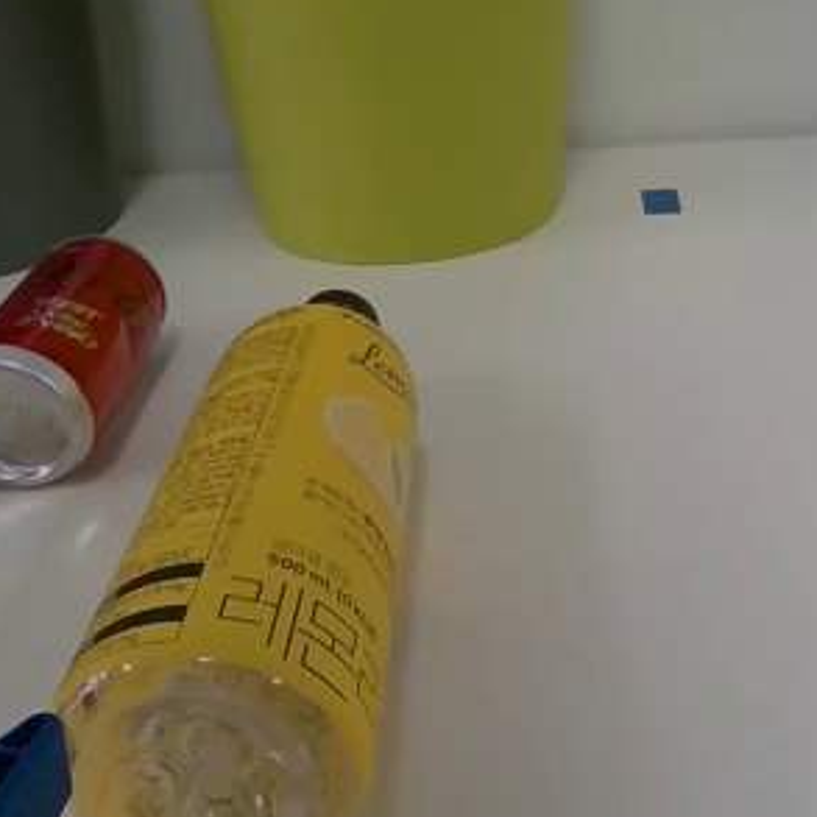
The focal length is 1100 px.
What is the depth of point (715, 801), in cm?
23.9
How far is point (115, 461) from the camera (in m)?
0.382
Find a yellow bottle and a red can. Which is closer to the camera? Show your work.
Yellow bottle: at (238, 673), depth ≈ 20.1 cm
Red can: at (43, 380), depth ≈ 35.0 cm
Compare the depths: 20.1 < 35.0
Closer: yellow bottle
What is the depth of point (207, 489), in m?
0.244
